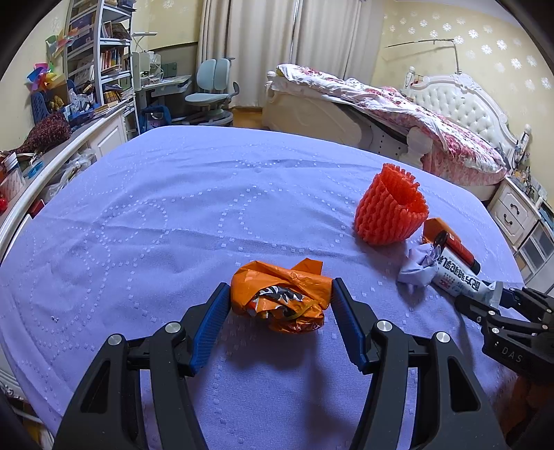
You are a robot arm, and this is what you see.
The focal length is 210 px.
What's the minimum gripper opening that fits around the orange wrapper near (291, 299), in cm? 3.4cm
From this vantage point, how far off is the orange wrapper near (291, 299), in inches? 3.9in
